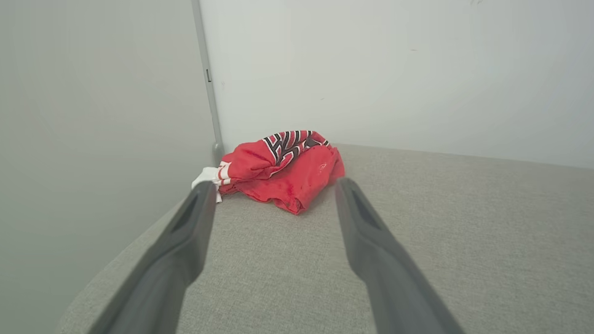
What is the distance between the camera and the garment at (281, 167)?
43.6 cm.
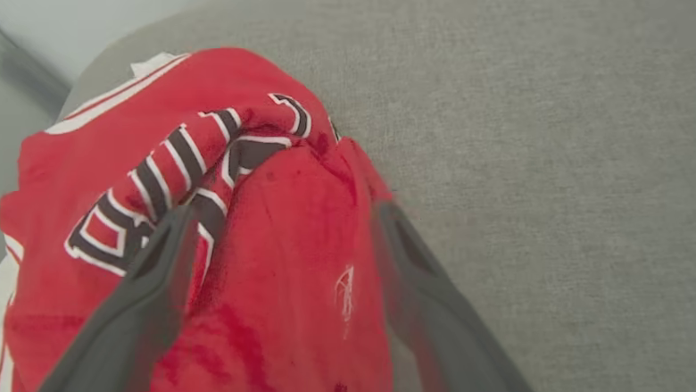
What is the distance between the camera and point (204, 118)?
16.7 cm.
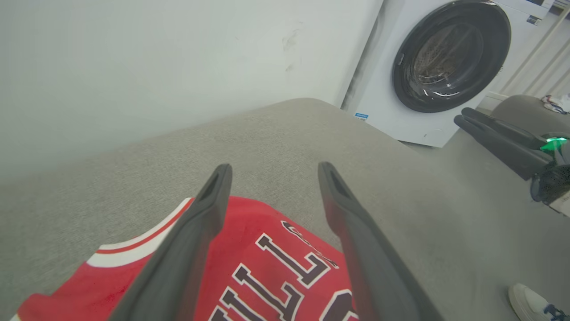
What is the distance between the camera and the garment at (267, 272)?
18.8 cm.
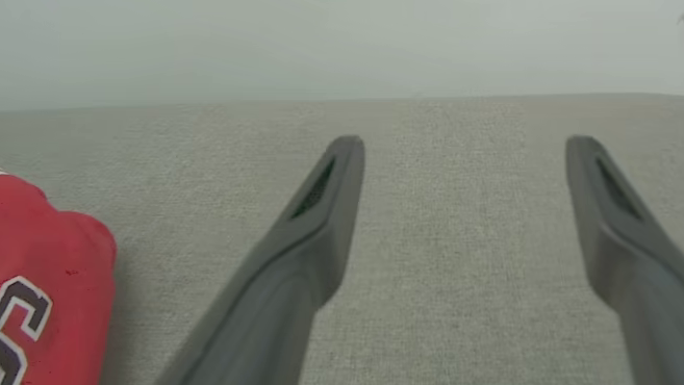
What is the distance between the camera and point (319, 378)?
25.5 cm.
